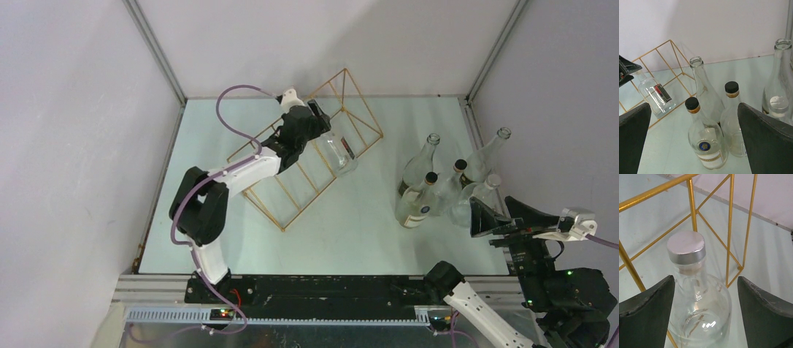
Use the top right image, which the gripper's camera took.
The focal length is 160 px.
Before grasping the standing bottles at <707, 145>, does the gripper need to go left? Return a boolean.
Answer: False
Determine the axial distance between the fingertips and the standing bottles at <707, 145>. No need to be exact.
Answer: About 0.05 meters.
